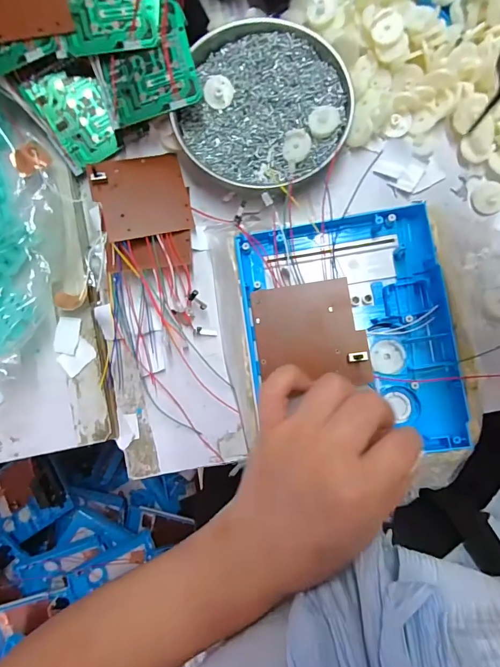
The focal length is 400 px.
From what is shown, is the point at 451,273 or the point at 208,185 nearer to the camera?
the point at 451,273

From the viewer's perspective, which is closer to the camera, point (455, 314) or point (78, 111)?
point (455, 314)

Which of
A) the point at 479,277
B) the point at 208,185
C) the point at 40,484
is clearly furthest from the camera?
the point at 40,484

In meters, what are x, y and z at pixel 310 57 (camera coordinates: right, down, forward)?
(0.048, -0.219, 0.314)

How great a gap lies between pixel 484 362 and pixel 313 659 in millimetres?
218

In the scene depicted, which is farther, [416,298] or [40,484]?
[40,484]

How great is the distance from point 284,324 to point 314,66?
209 millimetres

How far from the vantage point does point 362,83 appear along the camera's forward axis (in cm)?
31.1

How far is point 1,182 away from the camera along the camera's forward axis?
0.330 metres

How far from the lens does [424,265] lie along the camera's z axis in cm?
26.6

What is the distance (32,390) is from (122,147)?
0.214 m

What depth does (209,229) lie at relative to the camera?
30.2cm

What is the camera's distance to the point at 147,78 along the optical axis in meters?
0.296

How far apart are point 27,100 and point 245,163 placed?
17.5 centimetres

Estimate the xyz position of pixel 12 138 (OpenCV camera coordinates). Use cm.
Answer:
(-19.5, -16.0, 32.6)

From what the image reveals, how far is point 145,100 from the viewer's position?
298 mm

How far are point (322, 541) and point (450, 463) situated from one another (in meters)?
0.116

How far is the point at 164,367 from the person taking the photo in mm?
321

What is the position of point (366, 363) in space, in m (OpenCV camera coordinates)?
(0.078, 0.020, 0.263)

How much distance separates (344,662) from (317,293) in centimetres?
20.1

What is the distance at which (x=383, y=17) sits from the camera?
29.6 cm

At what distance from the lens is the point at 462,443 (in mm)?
250

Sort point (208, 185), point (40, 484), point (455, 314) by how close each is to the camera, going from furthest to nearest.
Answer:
point (40, 484)
point (208, 185)
point (455, 314)
